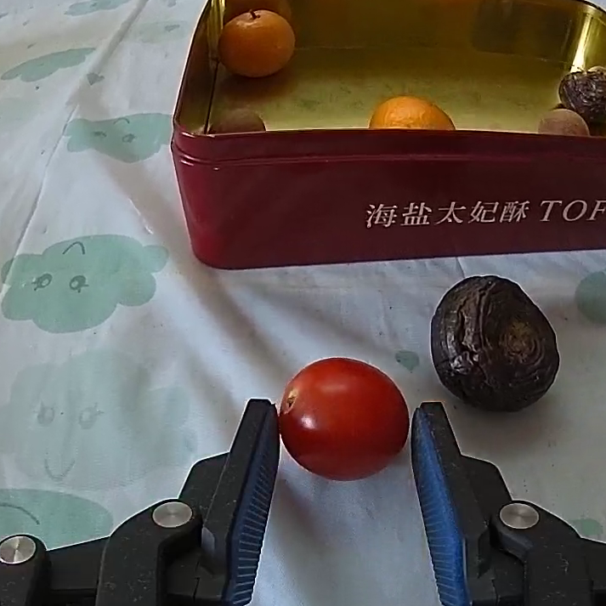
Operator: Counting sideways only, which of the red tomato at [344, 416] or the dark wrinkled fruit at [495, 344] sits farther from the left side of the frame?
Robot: the dark wrinkled fruit
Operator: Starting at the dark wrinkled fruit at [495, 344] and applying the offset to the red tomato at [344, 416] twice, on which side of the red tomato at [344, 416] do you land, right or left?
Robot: left
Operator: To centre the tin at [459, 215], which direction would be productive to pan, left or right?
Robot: right
